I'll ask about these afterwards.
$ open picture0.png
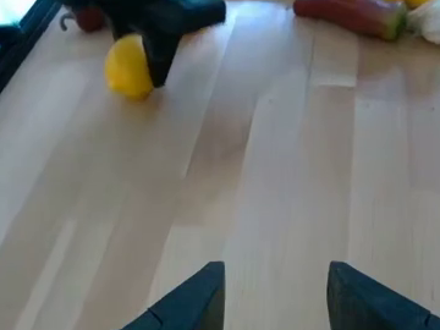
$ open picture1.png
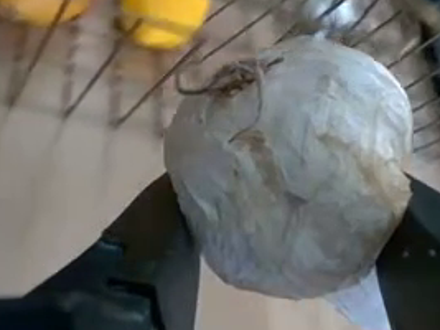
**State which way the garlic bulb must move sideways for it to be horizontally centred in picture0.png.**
left

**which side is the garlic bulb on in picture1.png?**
right

